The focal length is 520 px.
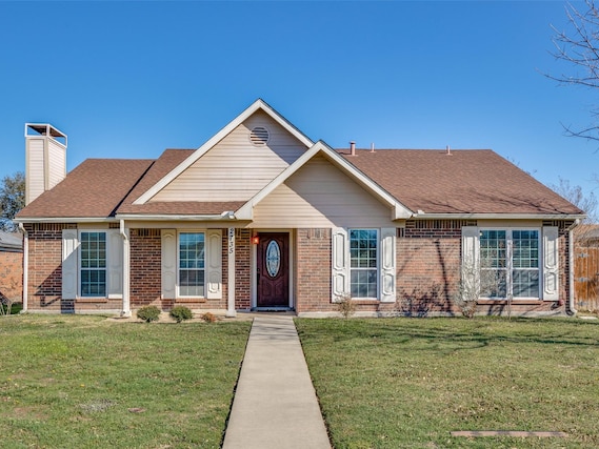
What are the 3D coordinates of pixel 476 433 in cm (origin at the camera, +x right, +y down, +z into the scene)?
(178, 211, 531)

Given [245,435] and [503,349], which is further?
[503,349]

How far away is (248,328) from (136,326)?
273 centimetres

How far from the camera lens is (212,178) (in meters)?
15.1

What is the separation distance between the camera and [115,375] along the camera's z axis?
761 centimetres

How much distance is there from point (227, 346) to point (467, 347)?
456 centimetres

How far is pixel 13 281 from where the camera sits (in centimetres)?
2164

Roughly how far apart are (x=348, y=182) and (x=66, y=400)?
31.8ft

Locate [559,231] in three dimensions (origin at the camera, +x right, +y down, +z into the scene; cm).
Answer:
(740, 21, 1502)

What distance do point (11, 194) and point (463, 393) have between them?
164ft

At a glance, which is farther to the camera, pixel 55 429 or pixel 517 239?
pixel 517 239

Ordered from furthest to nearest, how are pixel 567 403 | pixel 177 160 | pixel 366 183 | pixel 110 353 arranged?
pixel 177 160 → pixel 366 183 → pixel 110 353 → pixel 567 403

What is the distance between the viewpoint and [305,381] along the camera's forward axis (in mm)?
7498

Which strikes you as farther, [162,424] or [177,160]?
[177,160]

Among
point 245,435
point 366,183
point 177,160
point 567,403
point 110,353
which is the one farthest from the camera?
point 177,160

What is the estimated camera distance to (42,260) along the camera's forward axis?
15223 millimetres

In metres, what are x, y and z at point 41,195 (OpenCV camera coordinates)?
(-8.07, -0.92, 16.30)

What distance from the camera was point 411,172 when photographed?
17488mm

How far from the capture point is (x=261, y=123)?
50.4 ft

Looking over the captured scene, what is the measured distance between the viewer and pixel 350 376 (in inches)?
297

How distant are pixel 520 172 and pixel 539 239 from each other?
10.6ft

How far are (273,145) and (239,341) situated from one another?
22.1 ft

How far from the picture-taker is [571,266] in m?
15.0
